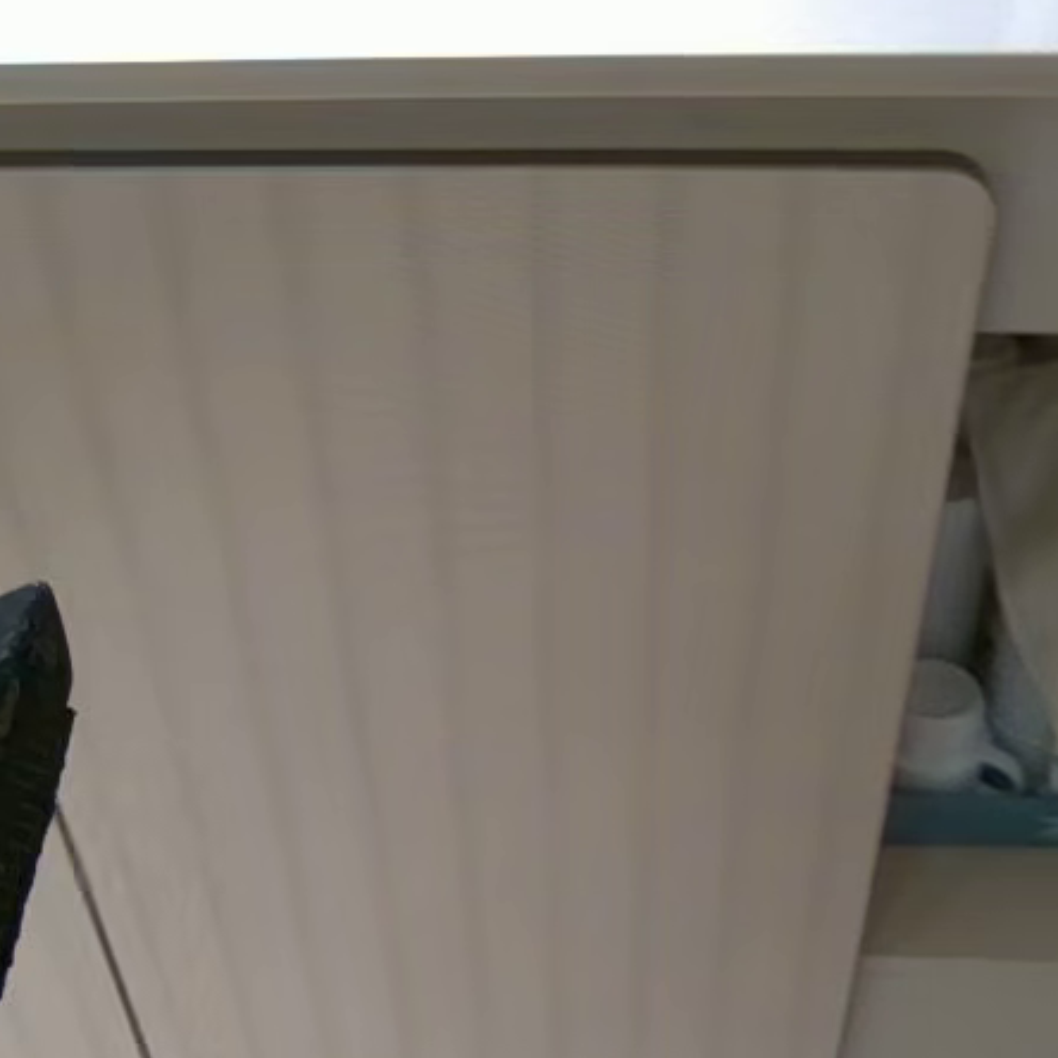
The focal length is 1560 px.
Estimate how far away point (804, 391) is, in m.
0.59
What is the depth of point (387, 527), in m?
0.65
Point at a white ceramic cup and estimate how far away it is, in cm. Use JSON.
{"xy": [949, 761], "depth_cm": 88.1}
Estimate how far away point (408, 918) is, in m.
0.82
